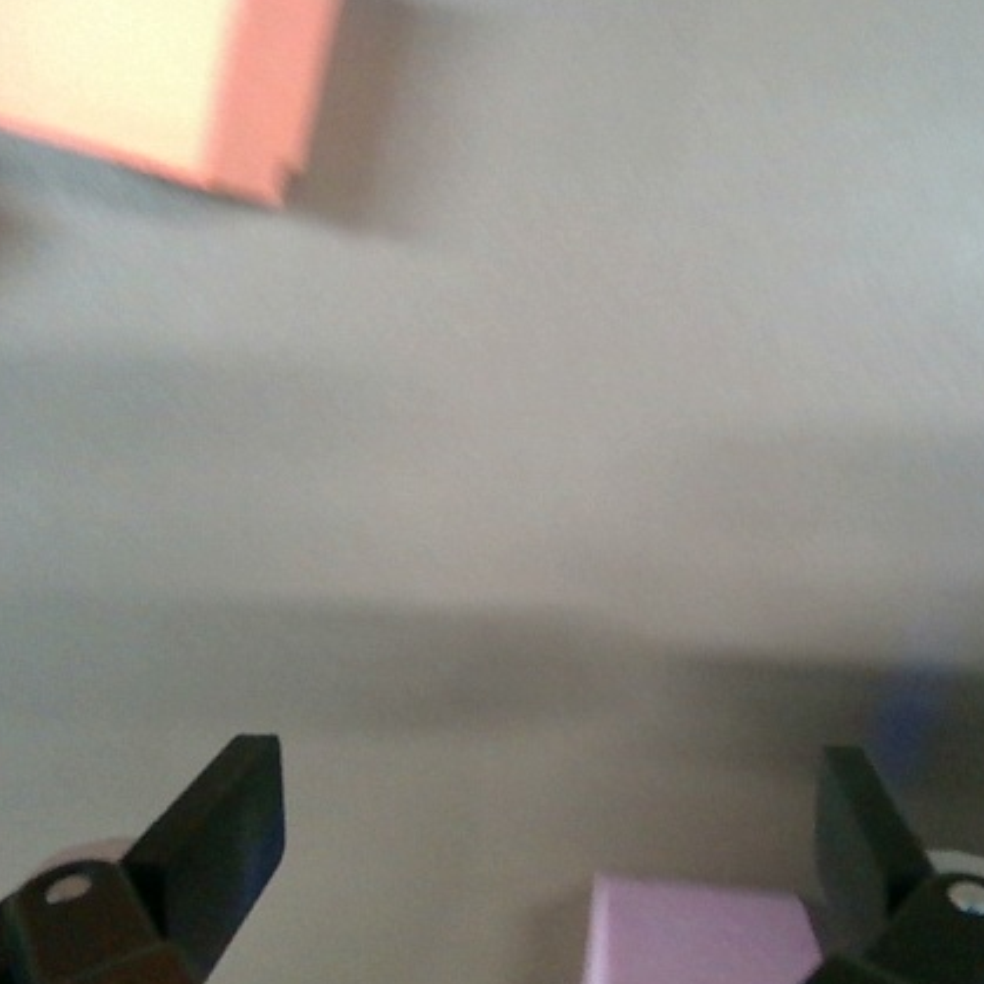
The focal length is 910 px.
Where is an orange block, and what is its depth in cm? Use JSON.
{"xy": [139, 19], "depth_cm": 17.8}
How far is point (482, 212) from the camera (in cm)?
24.2
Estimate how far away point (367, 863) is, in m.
0.27
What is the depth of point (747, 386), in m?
0.25
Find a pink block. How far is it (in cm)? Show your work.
Position in the image: (665, 940)
Opposite edges: (590, 938), (813, 938)
Apparent span = 813 - 590 = 223 px
True span ~ 6.4 cm
Depth = focal length * true span / apparent span = 910 * 6.4 / 223 = 26.1 cm
